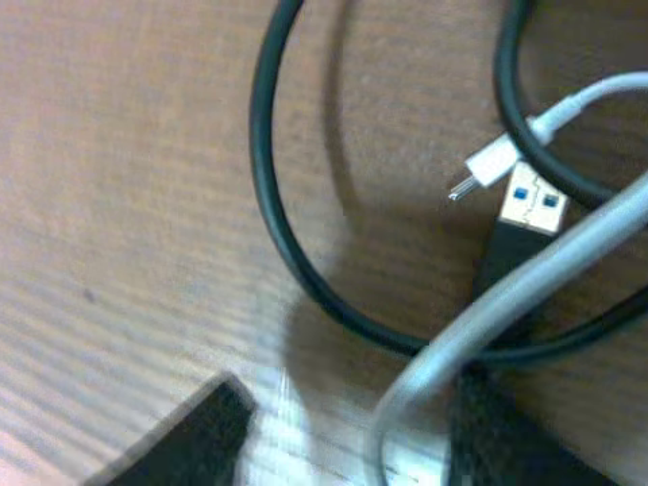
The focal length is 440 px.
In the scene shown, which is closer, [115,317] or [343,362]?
[343,362]

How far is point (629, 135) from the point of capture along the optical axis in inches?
3.48

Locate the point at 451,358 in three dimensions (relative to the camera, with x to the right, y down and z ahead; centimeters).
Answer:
(3.0, 2.7, 10.0)

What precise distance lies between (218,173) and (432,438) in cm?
8.6

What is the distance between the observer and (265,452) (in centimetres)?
11.6

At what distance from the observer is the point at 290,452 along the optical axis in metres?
0.114

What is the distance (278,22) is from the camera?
10.8cm

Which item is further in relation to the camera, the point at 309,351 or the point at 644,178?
the point at 309,351

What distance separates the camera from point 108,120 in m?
0.130

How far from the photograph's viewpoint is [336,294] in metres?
0.108

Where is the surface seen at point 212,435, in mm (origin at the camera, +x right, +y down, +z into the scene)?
(-18, 31, 72)

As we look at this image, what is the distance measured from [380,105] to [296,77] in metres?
0.023

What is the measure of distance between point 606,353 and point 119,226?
0.424ft

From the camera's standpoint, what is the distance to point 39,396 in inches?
5.52

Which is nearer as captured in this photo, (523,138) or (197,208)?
(523,138)

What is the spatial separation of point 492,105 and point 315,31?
4.7 centimetres

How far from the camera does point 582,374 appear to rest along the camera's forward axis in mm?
92
